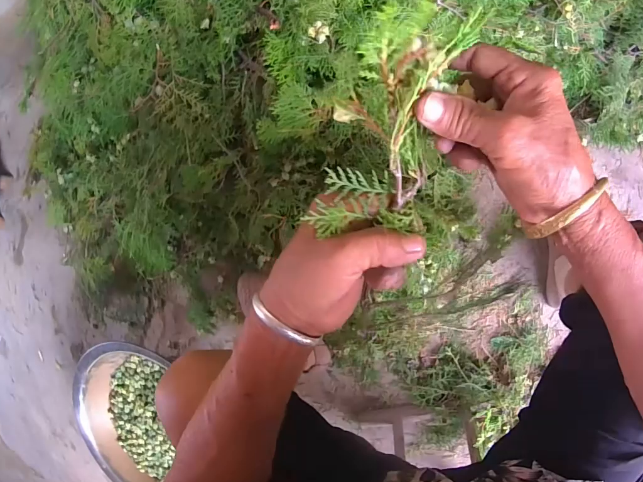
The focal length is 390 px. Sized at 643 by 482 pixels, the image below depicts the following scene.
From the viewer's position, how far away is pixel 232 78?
532mm

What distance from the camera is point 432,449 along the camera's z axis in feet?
2.26

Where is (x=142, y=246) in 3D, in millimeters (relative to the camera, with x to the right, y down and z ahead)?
(-344, 20, 686)

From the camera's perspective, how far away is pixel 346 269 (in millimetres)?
230

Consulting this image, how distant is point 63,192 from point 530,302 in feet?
3.75

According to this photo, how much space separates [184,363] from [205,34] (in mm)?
435

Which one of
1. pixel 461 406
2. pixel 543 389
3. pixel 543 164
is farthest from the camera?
pixel 461 406

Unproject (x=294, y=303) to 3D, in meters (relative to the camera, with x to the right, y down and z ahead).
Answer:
(-0.017, 0.040, 0.244)

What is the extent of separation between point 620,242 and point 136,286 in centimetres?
93.7

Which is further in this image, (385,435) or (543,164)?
(385,435)

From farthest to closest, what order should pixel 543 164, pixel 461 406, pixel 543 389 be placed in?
pixel 461 406
pixel 543 389
pixel 543 164

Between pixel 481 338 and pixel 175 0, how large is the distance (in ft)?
2.48

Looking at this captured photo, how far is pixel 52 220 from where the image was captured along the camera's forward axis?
929 millimetres

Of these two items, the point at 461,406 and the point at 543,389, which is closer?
the point at 543,389

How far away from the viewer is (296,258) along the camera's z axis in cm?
23.7

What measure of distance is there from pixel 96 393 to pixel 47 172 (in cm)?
54.9

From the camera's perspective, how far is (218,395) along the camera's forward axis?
0.865 feet

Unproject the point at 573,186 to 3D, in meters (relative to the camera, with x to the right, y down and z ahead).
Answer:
(0.132, -0.026, 0.172)

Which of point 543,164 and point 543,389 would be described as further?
point 543,389

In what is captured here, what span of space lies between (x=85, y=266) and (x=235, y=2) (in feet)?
2.34

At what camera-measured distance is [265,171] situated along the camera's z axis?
0.64 metres

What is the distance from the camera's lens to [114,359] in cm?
78.8

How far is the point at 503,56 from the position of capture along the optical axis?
187 millimetres
